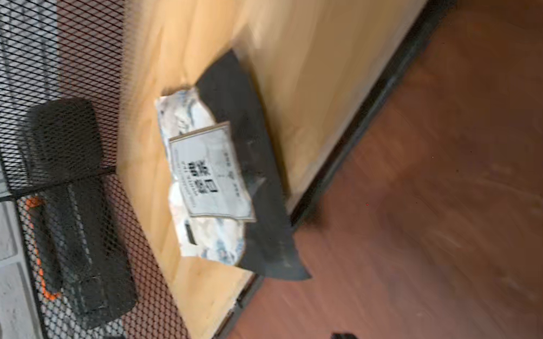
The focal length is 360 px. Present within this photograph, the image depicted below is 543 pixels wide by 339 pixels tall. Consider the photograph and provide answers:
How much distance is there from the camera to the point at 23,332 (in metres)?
0.519

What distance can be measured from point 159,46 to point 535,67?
0.525ft

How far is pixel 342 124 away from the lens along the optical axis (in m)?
0.112

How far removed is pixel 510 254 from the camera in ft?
0.309

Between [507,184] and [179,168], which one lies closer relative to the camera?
[507,184]

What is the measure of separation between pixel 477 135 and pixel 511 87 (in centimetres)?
1.2

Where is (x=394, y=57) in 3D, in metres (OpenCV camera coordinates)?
(0.032, -0.028, 0.099)

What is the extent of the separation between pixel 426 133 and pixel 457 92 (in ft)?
0.042

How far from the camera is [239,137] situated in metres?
0.141

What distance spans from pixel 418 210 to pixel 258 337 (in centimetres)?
12.9

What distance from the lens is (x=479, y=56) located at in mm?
88

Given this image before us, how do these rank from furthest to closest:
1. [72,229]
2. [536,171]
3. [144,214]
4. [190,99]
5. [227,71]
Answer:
[72,229]
[144,214]
[190,99]
[227,71]
[536,171]

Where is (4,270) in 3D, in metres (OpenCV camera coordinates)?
(-0.429, 0.150, 0.547)

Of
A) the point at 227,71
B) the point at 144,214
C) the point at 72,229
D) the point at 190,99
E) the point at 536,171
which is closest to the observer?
the point at 536,171

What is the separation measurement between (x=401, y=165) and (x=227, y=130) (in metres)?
0.065

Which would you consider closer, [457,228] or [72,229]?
[457,228]

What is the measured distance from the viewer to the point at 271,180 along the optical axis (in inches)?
5.28

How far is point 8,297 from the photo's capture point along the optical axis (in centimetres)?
53.2

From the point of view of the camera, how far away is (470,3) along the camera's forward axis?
8.6 cm

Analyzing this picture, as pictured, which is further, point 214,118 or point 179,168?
point 179,168

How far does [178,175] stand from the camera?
0.603 ft

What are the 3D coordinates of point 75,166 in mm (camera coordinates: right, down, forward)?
(-205, -4, 358)

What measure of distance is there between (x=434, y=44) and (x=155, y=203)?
20.0 centimetres
